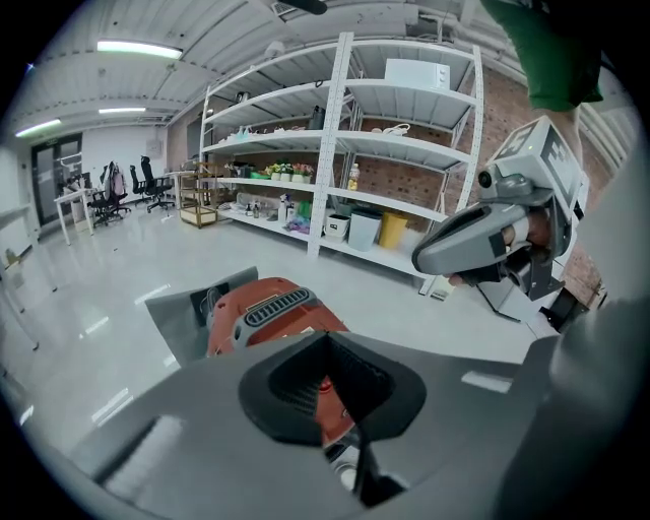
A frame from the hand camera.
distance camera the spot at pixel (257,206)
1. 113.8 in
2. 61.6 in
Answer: 2
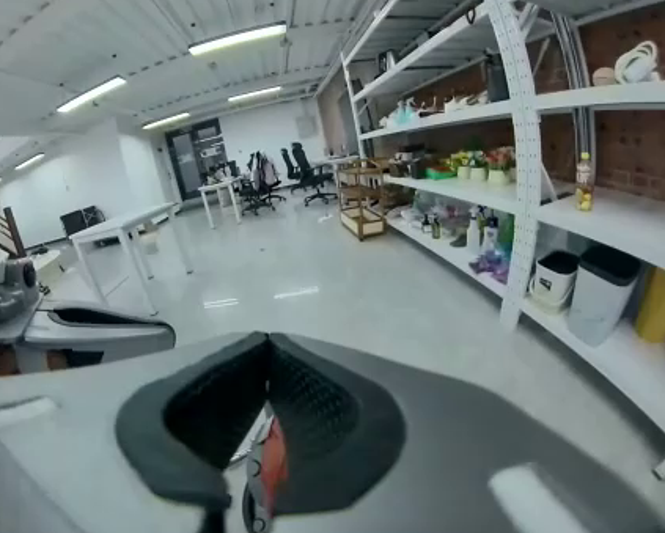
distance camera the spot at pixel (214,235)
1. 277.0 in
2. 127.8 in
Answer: 2
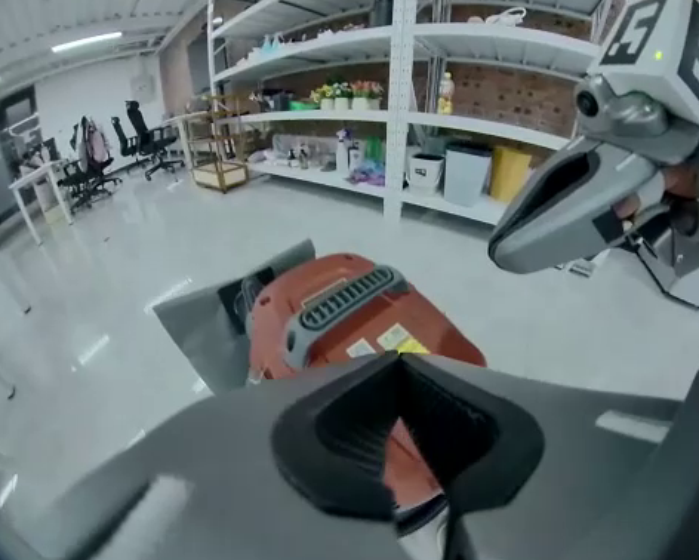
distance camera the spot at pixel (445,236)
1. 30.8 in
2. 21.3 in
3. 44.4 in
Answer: 3
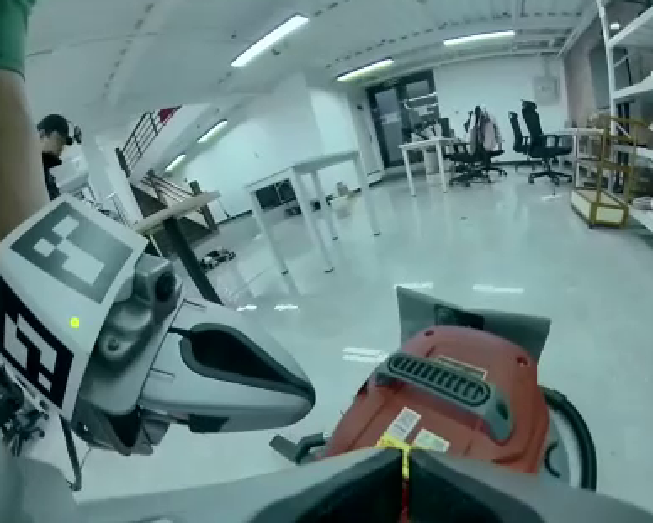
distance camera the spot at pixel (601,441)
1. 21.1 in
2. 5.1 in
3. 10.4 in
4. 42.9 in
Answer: 3
